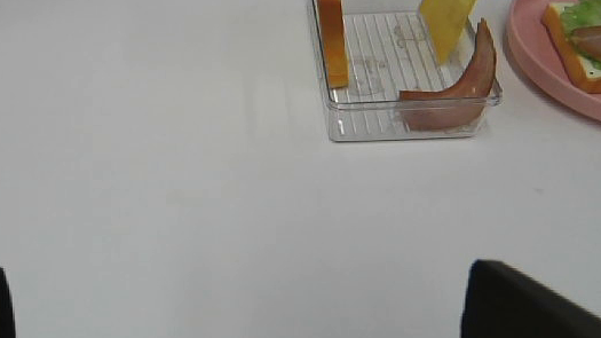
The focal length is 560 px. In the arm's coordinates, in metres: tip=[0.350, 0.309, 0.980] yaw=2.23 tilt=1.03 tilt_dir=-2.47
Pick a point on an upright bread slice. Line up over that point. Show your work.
Upright bread slice: at (327, 8)
Spot straight below the gripper: below the image
Offset right in the image ≈ 0.071 m
Offset up in the image ≈ 0.315 m
Image right, in the arm's axes = (cos(yaw), sin(yaw)) = (cos(2.23), sin(2.23)) = (-0.612, 0.790)
Image up, in the arm's axes = (-sin(yaw), cos(yaw)) = (-0.790, -0.612)
Move = offset right · image right + offset up · image up = 0.071 · (-0.612, 0.790) + 0.315 · (-0.790, -0.612) = (-0.292, -0.137) m
Goal = tip + move = (0.350, 0.309) + (-0.292, -0.137) = (0.058, 0.172) m
Distance to move = √((-0.292)² + (-0.137)²) = 0.323 m
Lined up before moving (within 0.02 m)? 0.323 ≥ 0.02, so no
